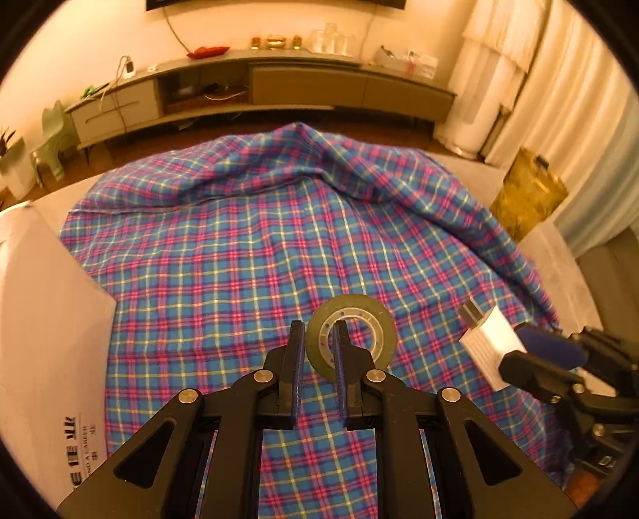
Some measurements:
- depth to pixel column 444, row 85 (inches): 45
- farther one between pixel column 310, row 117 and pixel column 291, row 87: pixel column 310, row 117
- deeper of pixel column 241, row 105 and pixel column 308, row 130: pixel column 241, row 105
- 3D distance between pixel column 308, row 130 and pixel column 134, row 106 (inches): 50
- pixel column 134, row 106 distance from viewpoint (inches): 31
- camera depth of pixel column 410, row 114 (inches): 46
